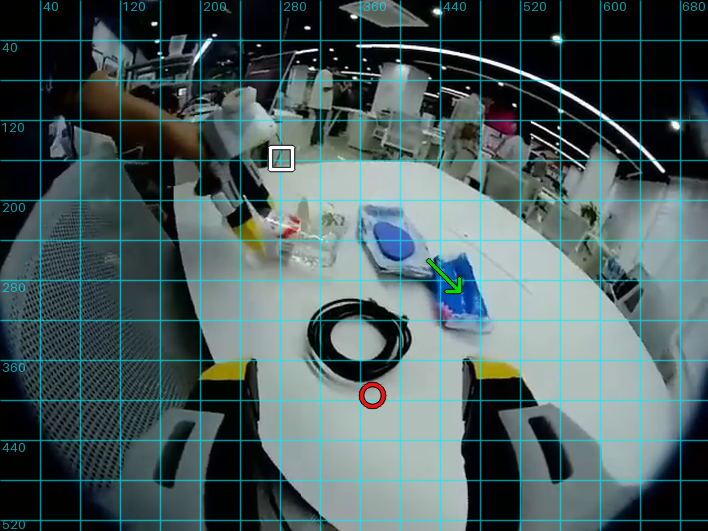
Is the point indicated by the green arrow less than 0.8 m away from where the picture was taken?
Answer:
yes
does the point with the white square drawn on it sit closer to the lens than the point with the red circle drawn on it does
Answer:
no
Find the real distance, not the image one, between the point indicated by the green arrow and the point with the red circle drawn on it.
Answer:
roughly 0.221 m
